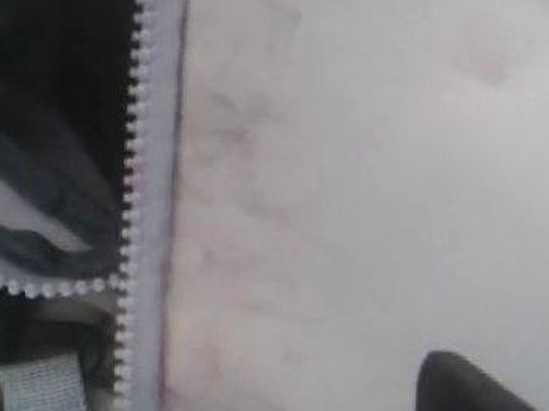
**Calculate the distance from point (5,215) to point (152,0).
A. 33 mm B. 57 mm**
B

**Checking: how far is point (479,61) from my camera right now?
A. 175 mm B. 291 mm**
A

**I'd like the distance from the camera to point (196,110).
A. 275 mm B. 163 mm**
B

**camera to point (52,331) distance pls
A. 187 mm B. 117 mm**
A

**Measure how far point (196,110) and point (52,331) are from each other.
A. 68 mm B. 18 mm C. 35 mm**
A

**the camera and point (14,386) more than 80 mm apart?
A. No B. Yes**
B

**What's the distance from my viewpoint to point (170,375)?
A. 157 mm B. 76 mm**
A

